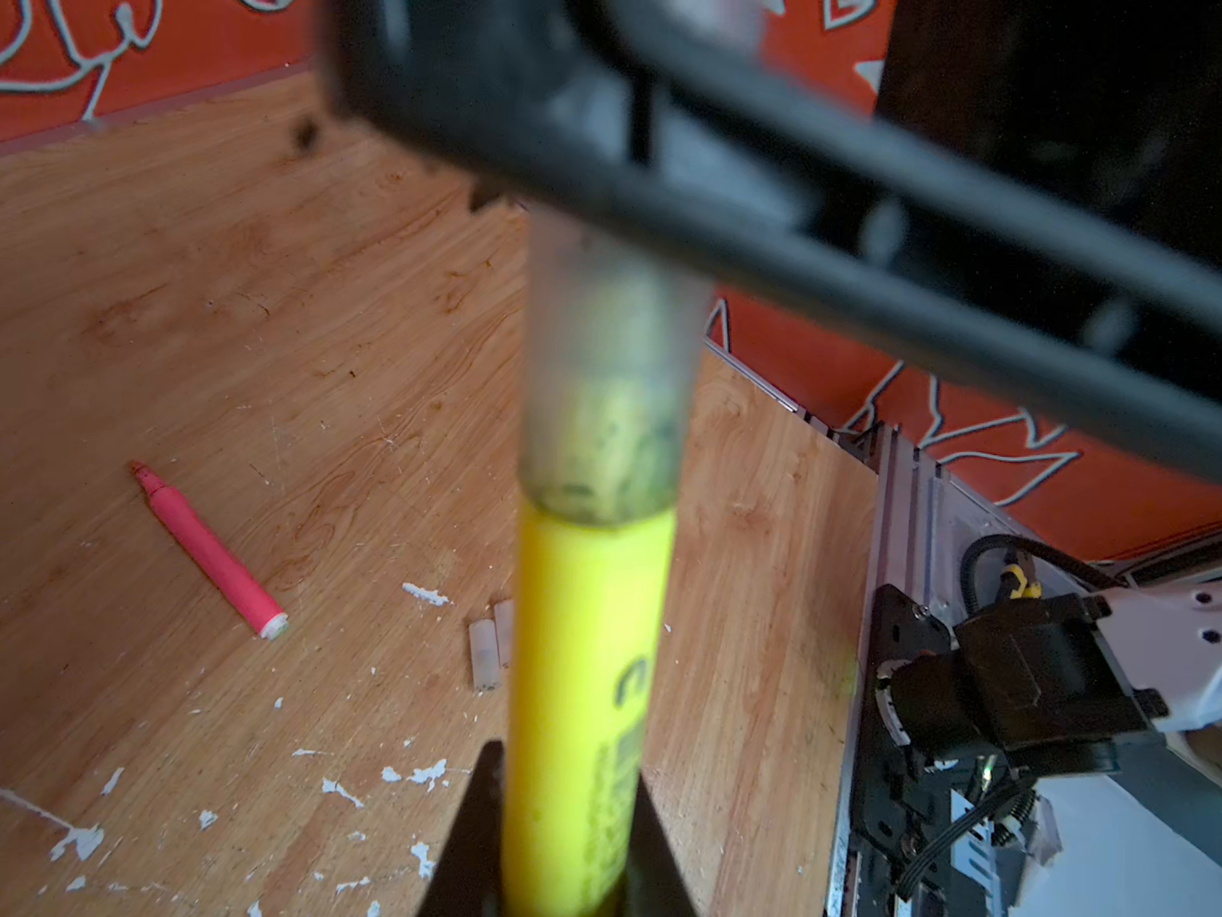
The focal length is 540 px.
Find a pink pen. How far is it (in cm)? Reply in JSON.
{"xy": [198, 540], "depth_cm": 28.7}
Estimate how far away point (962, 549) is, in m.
0.54
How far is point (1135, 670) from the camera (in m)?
0.27
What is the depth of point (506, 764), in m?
0.06
